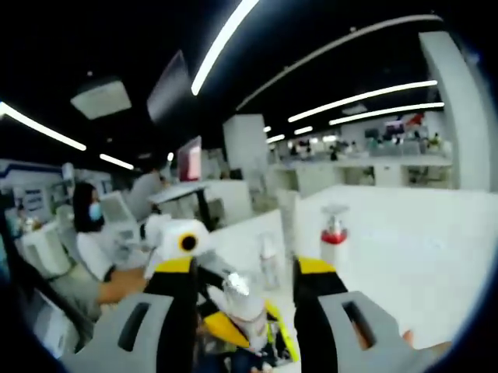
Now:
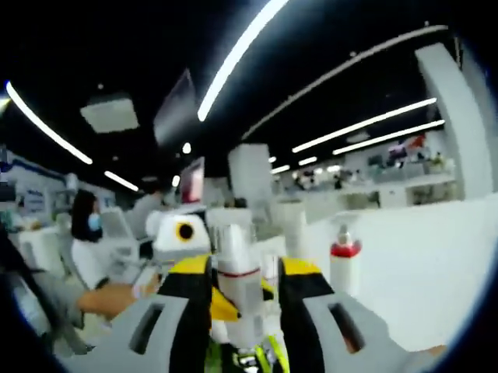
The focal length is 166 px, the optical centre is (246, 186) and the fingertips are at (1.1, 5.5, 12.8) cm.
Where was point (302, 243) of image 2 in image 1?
[297, 224]
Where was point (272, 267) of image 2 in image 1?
[271, 247]
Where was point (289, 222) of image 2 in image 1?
[284, 206]
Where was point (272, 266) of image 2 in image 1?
[271, 246]
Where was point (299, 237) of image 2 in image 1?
[294, 219]
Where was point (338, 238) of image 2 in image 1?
[329, 227]
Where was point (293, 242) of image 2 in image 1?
[289, 223]
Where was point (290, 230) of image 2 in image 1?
[286, 213]
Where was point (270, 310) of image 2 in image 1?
[272, 285]
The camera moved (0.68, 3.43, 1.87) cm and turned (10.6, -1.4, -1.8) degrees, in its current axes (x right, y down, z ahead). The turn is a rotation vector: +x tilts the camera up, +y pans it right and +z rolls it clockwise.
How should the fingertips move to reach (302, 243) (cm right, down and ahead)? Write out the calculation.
Match in image 1: (297, 224)
Lens distortion: too large to triangulate
Depth by eye ≈ 23.9 cm
Right of the camera ≈ 8.7 cm
Down from the camera ≈ 9.0 cm
From the fingertips = (right, down, depth) − fingertips = (8.7, 9.0, 23.9) − (1.1, 5.5, 12.8) = (7.6, 3.5, 11.1) cm
If I closed now, would that point be between the fingertips? no
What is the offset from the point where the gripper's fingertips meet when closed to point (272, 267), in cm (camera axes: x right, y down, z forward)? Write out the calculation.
Match in image 1: (271, 247)
Lens distortion: too large to triangulate
Depth by eye ≈ 22.6 cm
Right of the camera ≈ 3.9 cm
Down from the camera ≈ 12.3 cm
From the fingertips = (right, down, depth) − fingertips = (3.9, 12.3, 22.6) − (1.1, 5.5, 12.8) = (2.8, 6.8, 9.8) cm
If I closed now, would that point be between the fingertips? no
